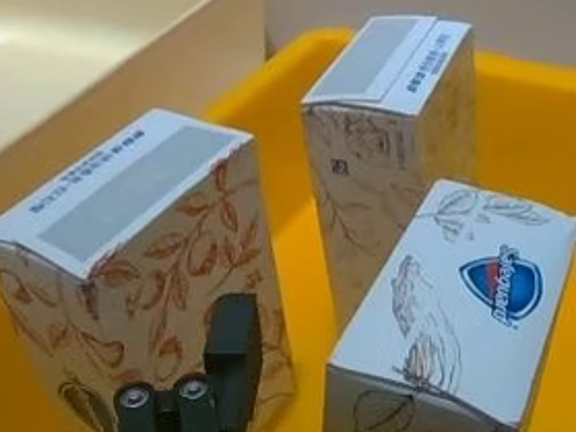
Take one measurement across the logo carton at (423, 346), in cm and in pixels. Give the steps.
True size ≈ 3.5 cm
Endpoints: (346, 324), (537, 379)
Size in the image = √((537 - 346)² + (379 - 324)²) = 199 px
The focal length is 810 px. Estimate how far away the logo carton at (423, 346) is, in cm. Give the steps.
Depth = focal length × true size / size in the image = 810 × 3.5 / 199 = 14.2 cm
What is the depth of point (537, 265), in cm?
16.3
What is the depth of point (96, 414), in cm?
19.8
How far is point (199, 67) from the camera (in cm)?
35.4
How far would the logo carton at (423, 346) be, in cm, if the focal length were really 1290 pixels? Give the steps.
Depth = focal length × true size / size in the image = 1290 × 3.5 / 199 = 22.7 cm
